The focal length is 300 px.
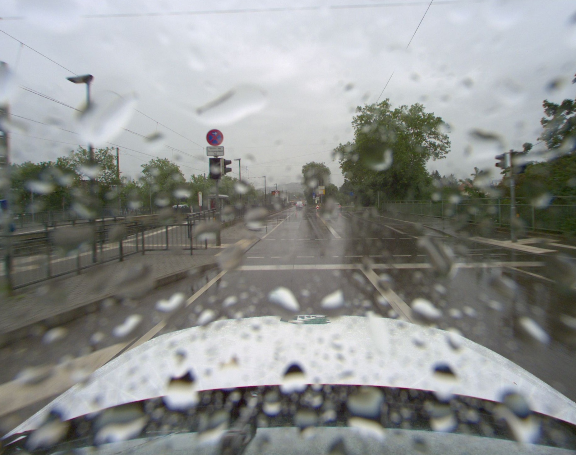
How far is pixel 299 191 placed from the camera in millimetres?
55992

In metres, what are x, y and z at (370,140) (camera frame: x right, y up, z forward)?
(11.10, 11.44, 38.76)

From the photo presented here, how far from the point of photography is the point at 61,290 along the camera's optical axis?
525 cm

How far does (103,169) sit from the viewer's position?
153ft

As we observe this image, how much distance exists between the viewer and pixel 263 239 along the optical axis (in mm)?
12779

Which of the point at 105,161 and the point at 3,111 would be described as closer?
the point at 3,111

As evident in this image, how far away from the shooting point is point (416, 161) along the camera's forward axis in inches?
1297

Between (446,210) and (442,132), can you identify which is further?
(442,132)

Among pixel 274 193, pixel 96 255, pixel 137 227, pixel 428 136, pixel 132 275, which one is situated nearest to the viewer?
pixel 132 275

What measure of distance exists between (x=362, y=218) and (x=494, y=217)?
10535mm

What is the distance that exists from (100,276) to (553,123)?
71.6 feet

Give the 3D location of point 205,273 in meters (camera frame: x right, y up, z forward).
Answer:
(-1.85, -0.99, 6.97)

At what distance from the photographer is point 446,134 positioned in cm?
3352

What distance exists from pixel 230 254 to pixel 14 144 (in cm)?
559

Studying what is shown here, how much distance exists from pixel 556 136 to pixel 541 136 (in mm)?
2186

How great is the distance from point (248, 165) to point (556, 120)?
56.6 feet

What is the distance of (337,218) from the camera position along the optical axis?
172 feet

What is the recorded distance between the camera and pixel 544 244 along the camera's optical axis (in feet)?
30.4

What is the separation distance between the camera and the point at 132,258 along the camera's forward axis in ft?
27.3

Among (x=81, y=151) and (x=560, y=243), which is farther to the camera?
(x=81, y=151)

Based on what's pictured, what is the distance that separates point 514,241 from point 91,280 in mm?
12296

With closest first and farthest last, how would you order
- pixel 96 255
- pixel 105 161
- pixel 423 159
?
pixel 96 255
pixel 423 159
pixel 105 161

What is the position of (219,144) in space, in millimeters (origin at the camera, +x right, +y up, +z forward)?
(-2386, 2870, 10475)
